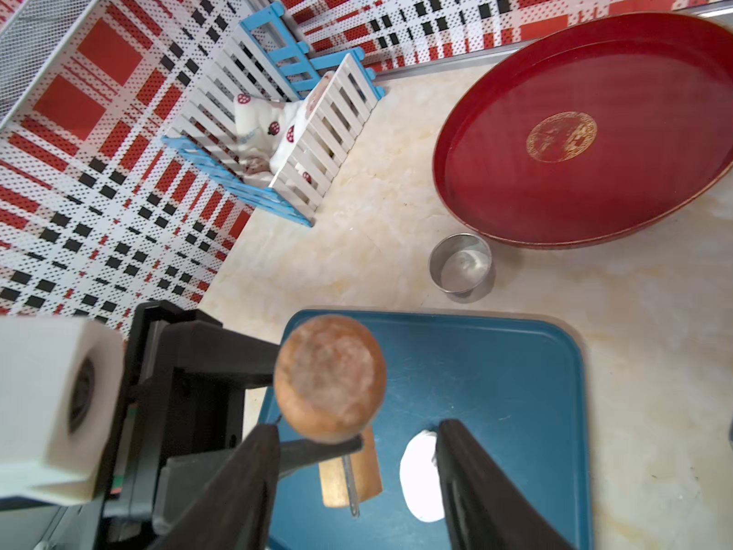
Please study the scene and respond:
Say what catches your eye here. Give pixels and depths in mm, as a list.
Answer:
- small metal cup (461, 262): 391 mm

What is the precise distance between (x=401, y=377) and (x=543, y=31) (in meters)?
0.545

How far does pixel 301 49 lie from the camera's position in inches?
23.99

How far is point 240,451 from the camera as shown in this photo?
0.082 m

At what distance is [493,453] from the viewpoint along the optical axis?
292mm

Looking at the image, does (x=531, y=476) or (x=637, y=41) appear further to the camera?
(x=637, y=41)

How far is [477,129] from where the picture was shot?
0.458 m

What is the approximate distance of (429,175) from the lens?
476 mm

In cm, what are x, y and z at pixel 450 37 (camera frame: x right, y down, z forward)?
(15.6, -41.4, 57.5)

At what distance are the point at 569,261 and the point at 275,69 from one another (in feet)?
2.370

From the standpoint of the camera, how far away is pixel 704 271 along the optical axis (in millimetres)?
272

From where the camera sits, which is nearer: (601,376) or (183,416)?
(183,416)

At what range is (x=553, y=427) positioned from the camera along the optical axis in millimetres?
277

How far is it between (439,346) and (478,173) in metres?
0.226

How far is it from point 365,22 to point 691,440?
75.4 cm

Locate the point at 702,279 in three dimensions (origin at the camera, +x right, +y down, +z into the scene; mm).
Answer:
(282, 4, 271)

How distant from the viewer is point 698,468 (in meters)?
0.232
